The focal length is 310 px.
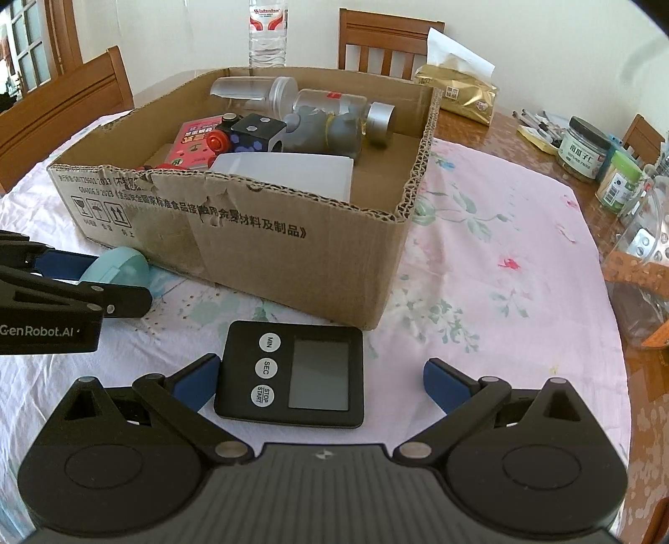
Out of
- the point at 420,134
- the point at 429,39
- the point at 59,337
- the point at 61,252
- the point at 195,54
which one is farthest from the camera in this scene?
the point at 195,54

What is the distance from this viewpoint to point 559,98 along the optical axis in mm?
798

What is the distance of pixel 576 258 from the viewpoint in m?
0.20

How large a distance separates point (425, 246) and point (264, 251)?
11.9 centimetres

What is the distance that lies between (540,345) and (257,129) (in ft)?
0.73

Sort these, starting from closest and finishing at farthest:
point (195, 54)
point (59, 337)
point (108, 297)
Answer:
point (59, 337) < point (108, 297) < point (195, 54)

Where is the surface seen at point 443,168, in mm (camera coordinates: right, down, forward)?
(116, -115, 272)

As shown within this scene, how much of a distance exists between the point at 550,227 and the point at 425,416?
0.720 feet

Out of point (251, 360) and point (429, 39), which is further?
point (429, 39)

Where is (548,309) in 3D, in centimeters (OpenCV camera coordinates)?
(15.4, 1.5, 17.2)

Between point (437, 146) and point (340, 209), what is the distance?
26.6 cm

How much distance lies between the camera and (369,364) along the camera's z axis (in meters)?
0.15

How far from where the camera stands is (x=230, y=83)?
0.28 meters

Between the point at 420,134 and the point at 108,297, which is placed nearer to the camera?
the point at 108,297

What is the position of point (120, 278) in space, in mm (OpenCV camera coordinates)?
(-121, -6, 157)

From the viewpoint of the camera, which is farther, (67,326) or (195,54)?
(195,54)

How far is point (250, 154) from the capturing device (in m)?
0.17

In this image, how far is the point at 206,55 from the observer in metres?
1.09

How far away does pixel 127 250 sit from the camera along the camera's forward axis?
0.557ft

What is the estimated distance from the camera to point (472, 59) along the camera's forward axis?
12.01 inches

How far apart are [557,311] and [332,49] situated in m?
1.26

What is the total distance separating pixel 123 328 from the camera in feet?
0.52

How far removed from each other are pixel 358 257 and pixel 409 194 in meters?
0.03
